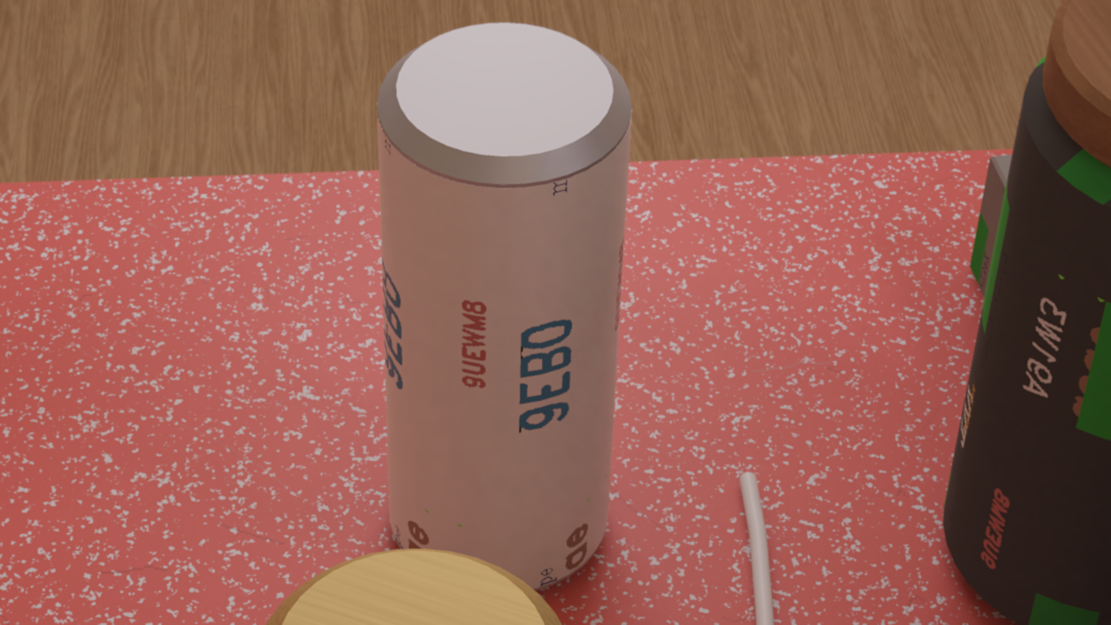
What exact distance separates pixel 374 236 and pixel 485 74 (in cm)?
17.1

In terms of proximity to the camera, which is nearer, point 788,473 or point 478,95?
point 478,95

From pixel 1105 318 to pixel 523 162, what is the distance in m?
0.124

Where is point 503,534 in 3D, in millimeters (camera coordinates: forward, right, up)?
(568, -12, -51)

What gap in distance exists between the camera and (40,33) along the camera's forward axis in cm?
230.5

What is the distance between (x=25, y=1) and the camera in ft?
7.681

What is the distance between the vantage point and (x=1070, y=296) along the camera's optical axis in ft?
1.680

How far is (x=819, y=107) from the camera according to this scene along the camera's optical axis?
7.394ft

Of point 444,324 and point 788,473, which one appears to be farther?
point 788,473

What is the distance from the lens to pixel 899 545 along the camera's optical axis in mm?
603

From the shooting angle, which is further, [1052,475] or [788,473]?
[788,473]

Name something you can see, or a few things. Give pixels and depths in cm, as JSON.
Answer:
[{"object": "can", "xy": [502, 294], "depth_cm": 51.7}]

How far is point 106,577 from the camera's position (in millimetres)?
589

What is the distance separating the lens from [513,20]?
2.340 meters

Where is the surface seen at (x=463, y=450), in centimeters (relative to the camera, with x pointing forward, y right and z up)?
(55.1, -2.0, -3.1)

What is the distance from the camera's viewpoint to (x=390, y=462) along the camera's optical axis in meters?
0.579

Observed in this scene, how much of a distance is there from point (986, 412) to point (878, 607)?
0.061m

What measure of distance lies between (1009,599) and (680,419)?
101 mm
